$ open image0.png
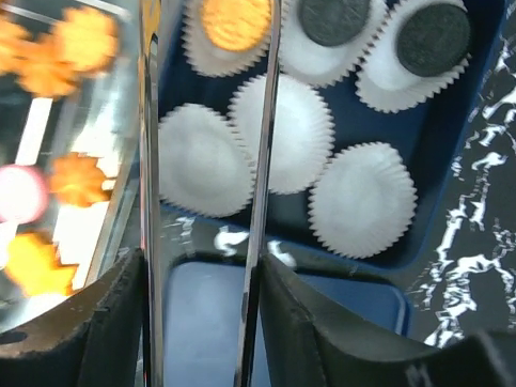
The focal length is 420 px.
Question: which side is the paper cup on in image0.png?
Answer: right

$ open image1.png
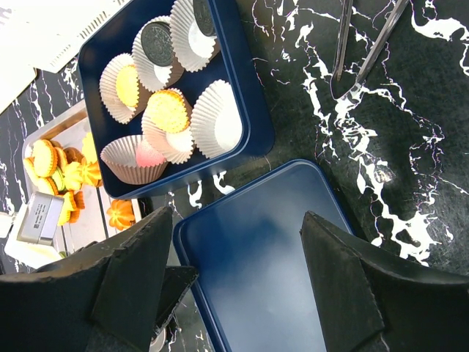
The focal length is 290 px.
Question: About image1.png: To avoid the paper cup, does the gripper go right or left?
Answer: right

